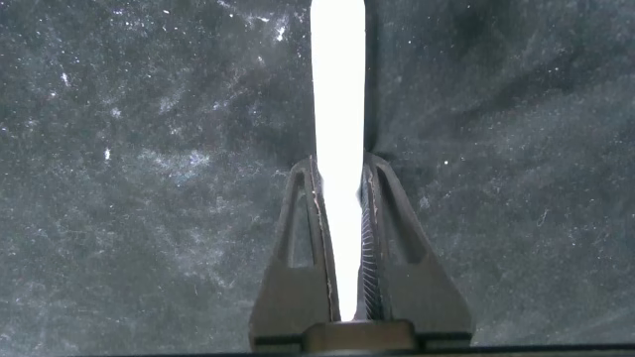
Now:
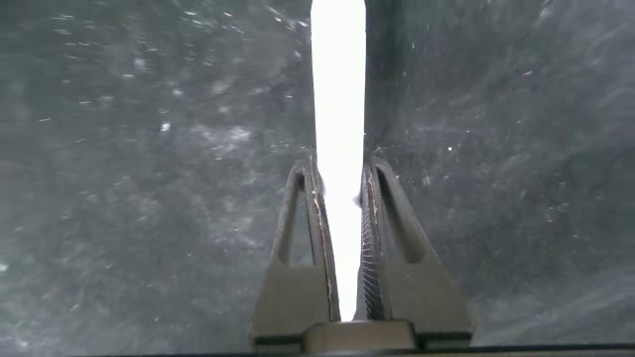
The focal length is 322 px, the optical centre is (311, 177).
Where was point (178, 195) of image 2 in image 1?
[135, 228]
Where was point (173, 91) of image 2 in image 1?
[110, 111]
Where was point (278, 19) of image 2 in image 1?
[231, 14]
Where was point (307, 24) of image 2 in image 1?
[269, 19]
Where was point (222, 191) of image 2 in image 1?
[187, 221]
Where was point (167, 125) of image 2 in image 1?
[109, 152]
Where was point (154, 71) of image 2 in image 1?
[82, 88]
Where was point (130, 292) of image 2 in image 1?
[98, 326]
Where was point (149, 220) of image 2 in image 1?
[106, 255]
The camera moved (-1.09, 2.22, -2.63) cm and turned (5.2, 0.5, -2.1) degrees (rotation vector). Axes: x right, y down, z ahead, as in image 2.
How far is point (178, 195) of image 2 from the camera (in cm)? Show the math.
Match in image 1: (135, 228)
Lens distortion: small
With the camera's turn undone = (135, 228) rotated by (-5.2, -0.5, 2.1) degrees = (126, 252)
Parallax in y = 252 − 195 = 57 px
Pixels from centre = 252 − 177 = 75 px
Depth = (focal length × move down − pixels from centre × move ahead) / parallax = (322 × 2.22 − 75 × (-2.63)) / 57 = (714.84 − (-197.25)) / 57 = 912.09 / 57 = 16.0 cm
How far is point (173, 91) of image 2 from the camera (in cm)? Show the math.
Match in image 1: (110, 111)
Lens distortion: small
With the camera's turn undone = (110, 111) rotated by (-5.2, -0.5, 2.1) degrees = (111, 133)
Parallax in x = 111 − 173 = -62 px
Pixels from centre = 111 − 311 = -200 px
Depth = (focal length × move right − pixels from centre × move ahead) / parallax = (322 × (-1.09) − (-200) × (-2.63)) / (-62) = (-350.98 − 526) / (-62) = -876.98 / (-62) = 14.1 cm
